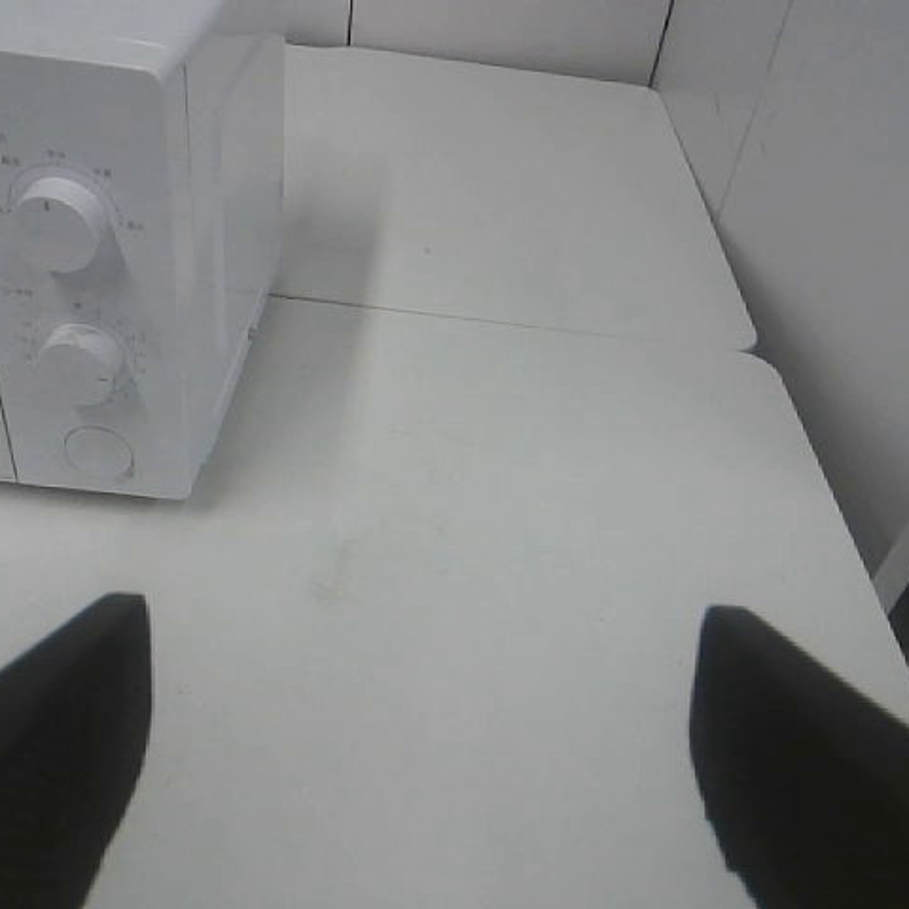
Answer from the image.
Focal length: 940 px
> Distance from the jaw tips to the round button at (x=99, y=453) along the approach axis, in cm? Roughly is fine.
36 cm
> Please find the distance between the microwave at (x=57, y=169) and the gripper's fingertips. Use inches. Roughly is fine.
14 in
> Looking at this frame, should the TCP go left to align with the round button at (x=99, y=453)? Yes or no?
yes
